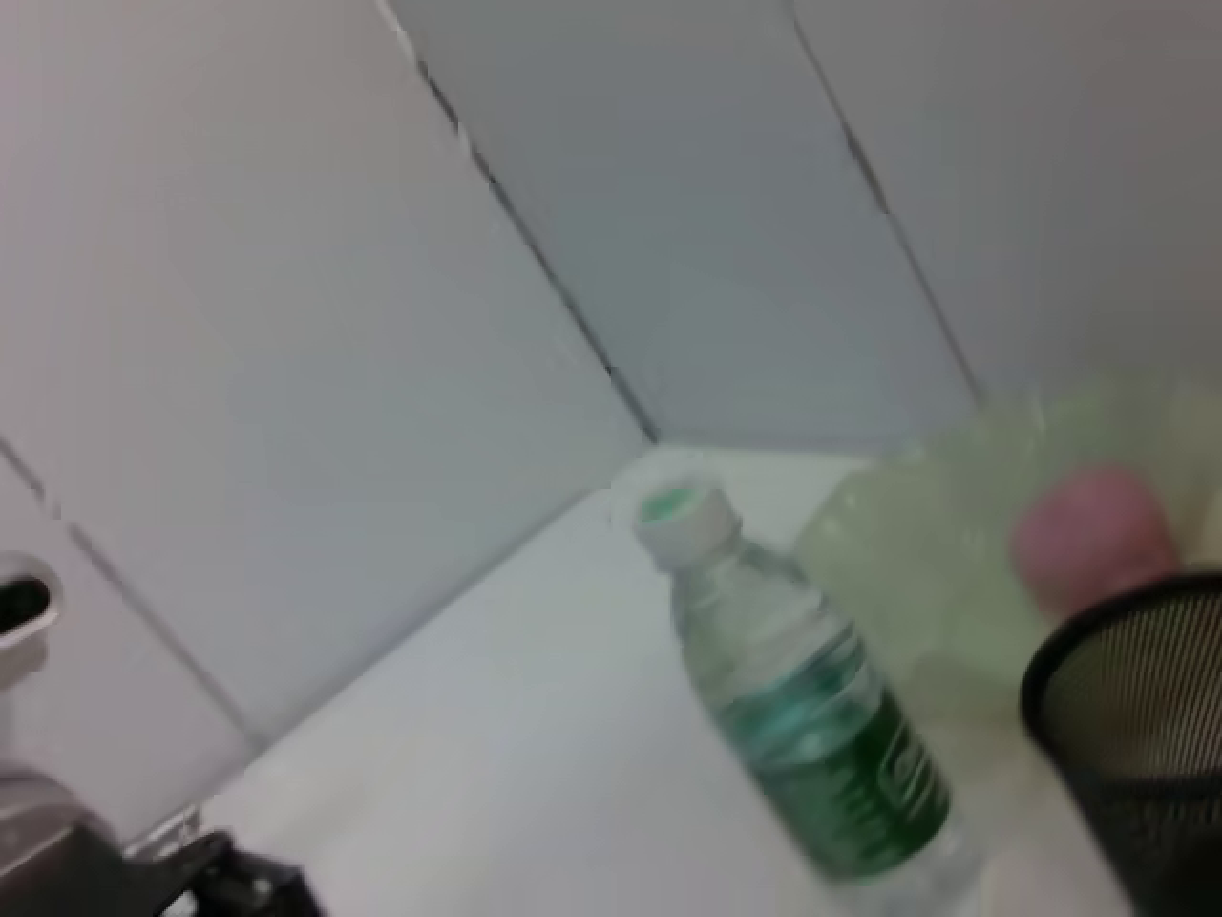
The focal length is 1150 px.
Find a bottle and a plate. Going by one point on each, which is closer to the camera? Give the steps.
Bottle: at (793, 717), depth ≈ 36.2 cm
Plate: at (955, 537), depth ≈ 56.6 cm
Depths: 36.2 < 56.6
Answer: bottle
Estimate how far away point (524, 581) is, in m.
0.86
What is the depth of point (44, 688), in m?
0.78
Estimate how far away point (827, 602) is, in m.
0.37
